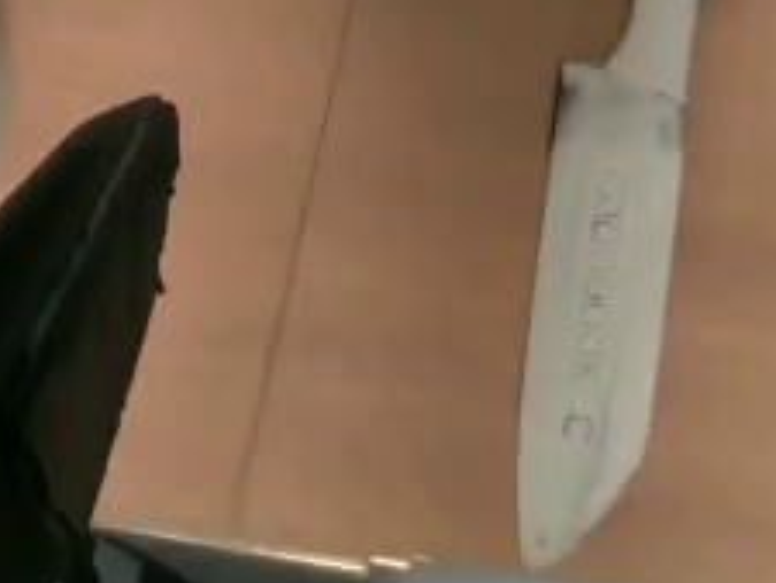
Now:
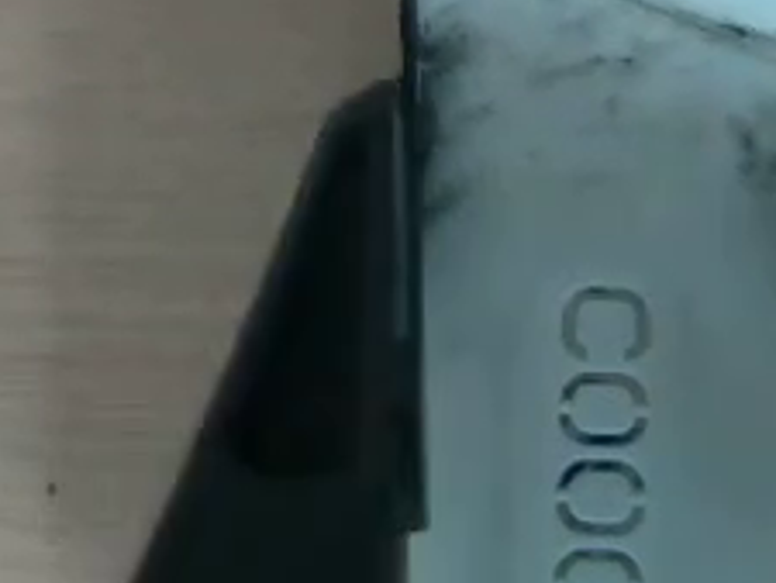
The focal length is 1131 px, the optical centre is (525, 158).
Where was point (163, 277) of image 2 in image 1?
[458, 100]
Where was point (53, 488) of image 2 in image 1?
[402, 166]
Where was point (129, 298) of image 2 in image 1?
[444, 105]
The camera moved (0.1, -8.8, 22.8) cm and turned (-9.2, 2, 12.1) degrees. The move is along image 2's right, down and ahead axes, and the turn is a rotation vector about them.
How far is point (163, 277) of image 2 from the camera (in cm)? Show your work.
In image 1: (458, 100)
Lens distortion: small
With the camera's turn undone = (458, 100) rotated by (9.2, -2, -12.1) degrees = (386, -64)
Disparity in y = -64 - 277 = -341 px
Pixels from centre = -64 - 158 = -222 px
Depth = (focal length * move down - pixels from centre * move ahead) / disparity = (1131 * (-8.8) - (-222) * 22.8) / (-341) = (-9952.8 - (-5061.6)) / (-341) = -4891.2 / (-341) = 14.3 cm
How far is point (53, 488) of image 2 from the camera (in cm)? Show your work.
In image 1: (402, 166)
Lens distortion: small
With the camera's turn undone = (402, 166) rotated by (9.2, -2, -12.1) degrees = (346, 14)
Disparity in y = 14 - 488 = -474 px
Pixels from centre = 14 - 158 = -144 px
Depth = (focal length * move down - pixels from centre * move ahead) / disparity = (1131 * (-8.8) - (-144) * 22.8) / (-474) = (-9952.8 - (-3283.2)) / (-474) = -6669.6 / (-474) = 14.1 cm
